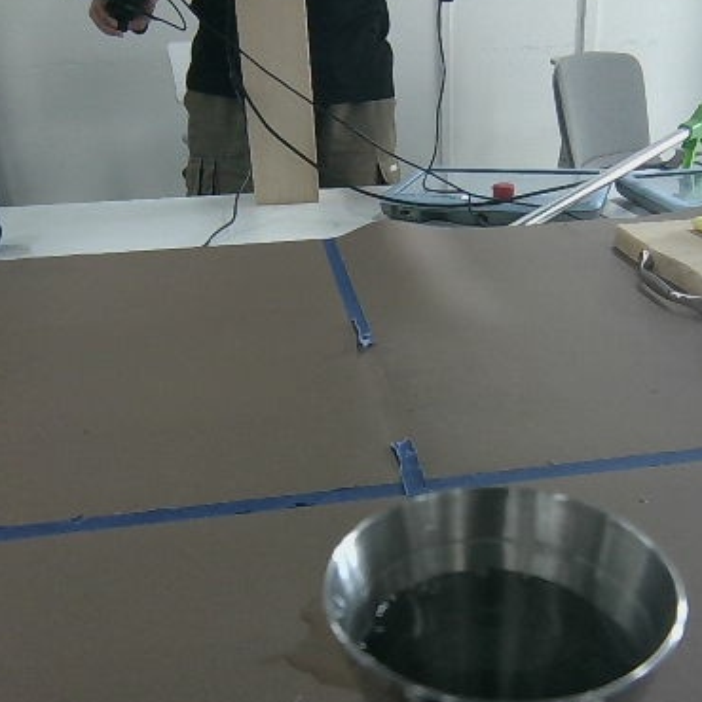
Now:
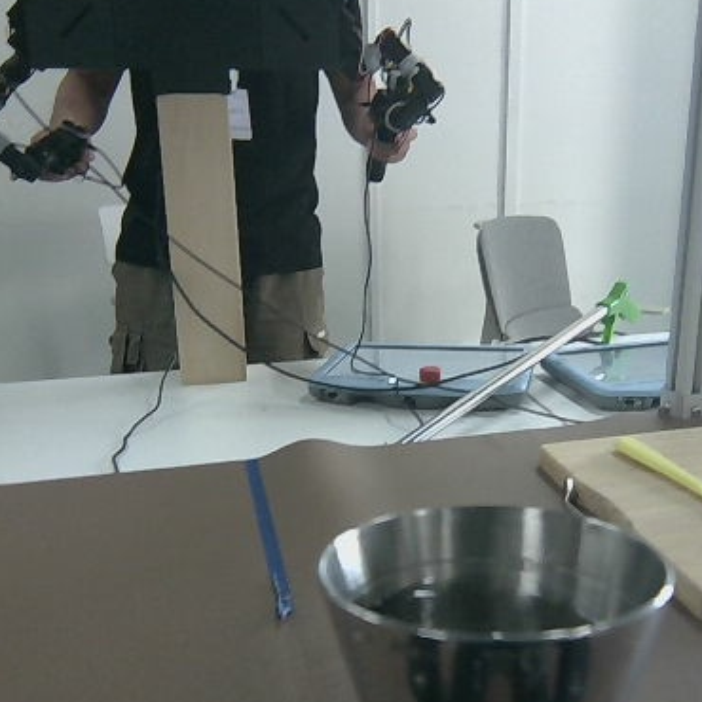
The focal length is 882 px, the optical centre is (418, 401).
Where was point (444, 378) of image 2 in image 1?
[519, 194]
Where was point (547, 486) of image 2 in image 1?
[622, 262]
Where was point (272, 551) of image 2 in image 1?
[352, 303]
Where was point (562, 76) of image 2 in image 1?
out of view
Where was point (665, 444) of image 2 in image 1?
out of view
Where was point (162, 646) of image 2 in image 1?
[252, 365]
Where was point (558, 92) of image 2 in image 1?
out of view
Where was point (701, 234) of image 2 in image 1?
out of view
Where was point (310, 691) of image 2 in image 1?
[391, 398]
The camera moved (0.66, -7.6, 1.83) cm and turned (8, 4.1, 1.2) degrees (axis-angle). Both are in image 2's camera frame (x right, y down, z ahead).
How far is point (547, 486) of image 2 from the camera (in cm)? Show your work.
In image 1: (622, 262)
Lens distortion: small
Corrected for the turn = (622, 262) rotated by (-8, -4.1, -1.2) degrees = (553, 384)
Shift in y = 384 - 486 = -102 px
Pixels from centre = 384 - 401 = -17 px
Depth = (focal length × move down - pixels from centre × move ahead) / shift = (882 × (-7.6) - (-17) × 1.83) / (-102) = (-6703.2 - (-31.11)) / (-102) = -6672.09 / (-102) = 65.4 cm
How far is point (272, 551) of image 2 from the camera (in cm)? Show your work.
In image 1: (352, 303)
Lens distortion: small
Corrected for the turn = (352, 303) rotated by (-8, -4.1, -1.2) degrees = (288, 428)
Shift in y = 428 - 551 = -123 px
Pixels from centre = 428 - 401 = 27 px
Depth = (focal length × move down - pixels from centre × move ahead) / shift = (882 × (-7.6) - 27 × 1.83) / (-123) = (-6703.2 - 49.41) / (-123) = -6752.61 / (-123) = 54.9 cm
